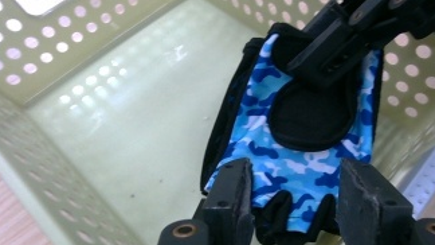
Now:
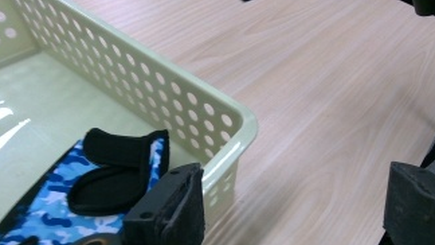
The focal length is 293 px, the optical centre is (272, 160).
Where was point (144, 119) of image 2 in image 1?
hidden
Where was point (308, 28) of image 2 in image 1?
out of view
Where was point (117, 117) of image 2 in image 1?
hidden
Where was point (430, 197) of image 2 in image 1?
on the gripper
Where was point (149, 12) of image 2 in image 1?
out of view
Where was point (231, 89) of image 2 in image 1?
hidden
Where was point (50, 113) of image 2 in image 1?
[217, 58]
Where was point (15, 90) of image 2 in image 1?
[182, 35]
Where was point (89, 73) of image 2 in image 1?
[249, 14]
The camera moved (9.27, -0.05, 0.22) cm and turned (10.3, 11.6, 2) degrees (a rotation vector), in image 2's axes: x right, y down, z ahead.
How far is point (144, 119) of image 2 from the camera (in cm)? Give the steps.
Same point in image 1: hidden, so can't triangulate
Depth ≈ 26.2 cm
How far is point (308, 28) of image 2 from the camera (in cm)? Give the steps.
Same point in image 1: out of view, so can't triangulate
Depth ≈ 40.6 cm
